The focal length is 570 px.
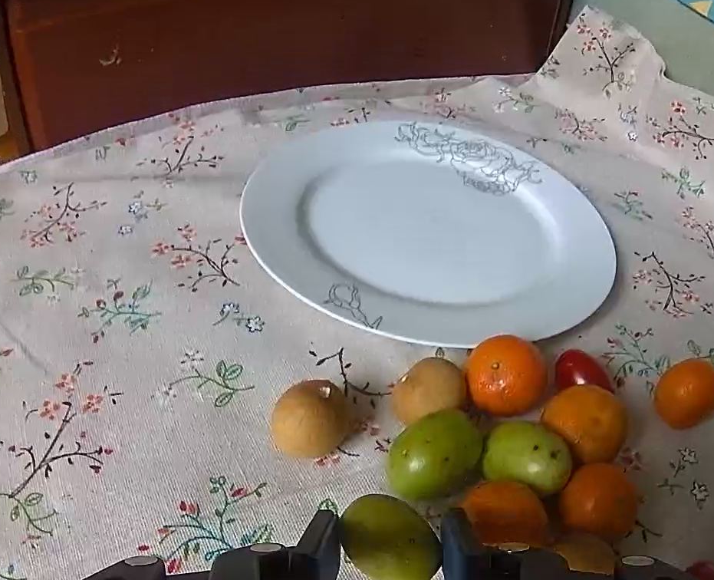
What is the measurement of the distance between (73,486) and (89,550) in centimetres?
2.9

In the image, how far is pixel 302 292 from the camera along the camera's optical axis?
0.817ft

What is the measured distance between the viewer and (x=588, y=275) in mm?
281

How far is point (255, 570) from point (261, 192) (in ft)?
0.791

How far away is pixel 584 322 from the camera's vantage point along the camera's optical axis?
266 millimetres

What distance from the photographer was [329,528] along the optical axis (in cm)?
13.4

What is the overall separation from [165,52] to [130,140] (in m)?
0.065

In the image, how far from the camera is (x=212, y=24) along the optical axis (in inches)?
13.60

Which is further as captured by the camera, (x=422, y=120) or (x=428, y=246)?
(x=422, y=120)

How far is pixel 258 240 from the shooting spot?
0.275 metres

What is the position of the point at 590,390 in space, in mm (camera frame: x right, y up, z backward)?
(88, -36, -200)

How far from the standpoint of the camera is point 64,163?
0.346m

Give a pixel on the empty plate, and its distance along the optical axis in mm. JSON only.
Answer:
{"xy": [578, 286], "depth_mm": 273}

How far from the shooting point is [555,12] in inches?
17.73

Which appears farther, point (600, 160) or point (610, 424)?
point (600, 160)

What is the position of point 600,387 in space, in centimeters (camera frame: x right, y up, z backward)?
(9.4, -3.5, -20.3)

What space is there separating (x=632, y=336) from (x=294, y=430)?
175 millimetres
